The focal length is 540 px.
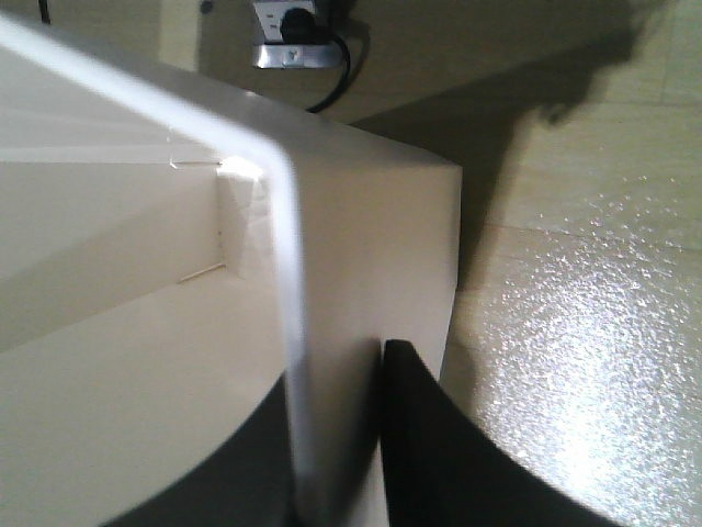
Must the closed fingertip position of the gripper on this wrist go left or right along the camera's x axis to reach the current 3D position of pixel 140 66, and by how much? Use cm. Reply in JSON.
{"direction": "left", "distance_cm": 5.3}

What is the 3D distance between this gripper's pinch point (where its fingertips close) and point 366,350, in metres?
0.007

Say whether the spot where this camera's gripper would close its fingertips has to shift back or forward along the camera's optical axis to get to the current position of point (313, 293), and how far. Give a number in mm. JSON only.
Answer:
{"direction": "back", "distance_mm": 30}

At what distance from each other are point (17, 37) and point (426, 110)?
55.9cm

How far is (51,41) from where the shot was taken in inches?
4.54

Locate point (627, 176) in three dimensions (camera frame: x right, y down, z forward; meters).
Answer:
(0.281, -0.071, 0.560)

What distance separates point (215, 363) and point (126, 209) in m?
0.145

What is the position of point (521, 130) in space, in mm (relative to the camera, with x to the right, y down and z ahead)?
(184, -126, 597)

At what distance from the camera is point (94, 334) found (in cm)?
39.2

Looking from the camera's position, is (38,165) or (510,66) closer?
(38,165)

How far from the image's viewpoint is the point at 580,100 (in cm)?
57.7

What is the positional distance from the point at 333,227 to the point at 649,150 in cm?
54.4

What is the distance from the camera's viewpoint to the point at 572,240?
1.897 feet

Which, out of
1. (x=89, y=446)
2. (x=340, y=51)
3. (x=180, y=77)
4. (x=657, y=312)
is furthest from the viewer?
(x=340, y=51)

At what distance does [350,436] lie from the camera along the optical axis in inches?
3.99

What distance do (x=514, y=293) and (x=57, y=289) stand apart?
435 mm

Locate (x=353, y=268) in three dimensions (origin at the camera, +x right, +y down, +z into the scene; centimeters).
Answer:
(0.0, 0.5, 12.2)

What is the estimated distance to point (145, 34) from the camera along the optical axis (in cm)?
80.7

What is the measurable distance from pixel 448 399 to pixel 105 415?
292 millimetres

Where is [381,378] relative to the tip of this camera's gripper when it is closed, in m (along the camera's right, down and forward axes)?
(0.007, 0.001, 0.007)

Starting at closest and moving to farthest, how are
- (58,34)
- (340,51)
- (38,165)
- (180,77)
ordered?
(58,34) < (180,77) < (38,165) < (340,51)

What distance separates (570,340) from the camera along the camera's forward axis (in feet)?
1.860

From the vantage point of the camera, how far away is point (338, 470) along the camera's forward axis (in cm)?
9.3

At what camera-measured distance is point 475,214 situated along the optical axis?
2.030 feet

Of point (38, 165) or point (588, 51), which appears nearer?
point (38, 165)

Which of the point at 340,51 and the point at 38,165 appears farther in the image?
the point at 340,51

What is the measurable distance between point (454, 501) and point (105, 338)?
38.1 cm
